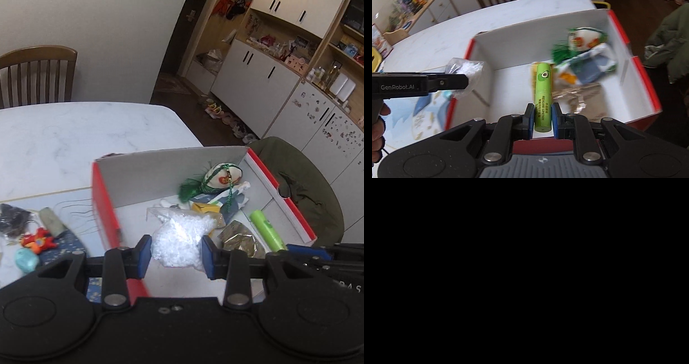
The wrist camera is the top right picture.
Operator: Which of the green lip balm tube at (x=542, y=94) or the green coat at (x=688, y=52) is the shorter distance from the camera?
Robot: the green lip balm tube
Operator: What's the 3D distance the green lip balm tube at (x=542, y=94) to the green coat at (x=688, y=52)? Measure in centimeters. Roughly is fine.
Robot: 58 cm
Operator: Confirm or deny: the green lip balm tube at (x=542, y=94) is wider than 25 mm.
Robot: no
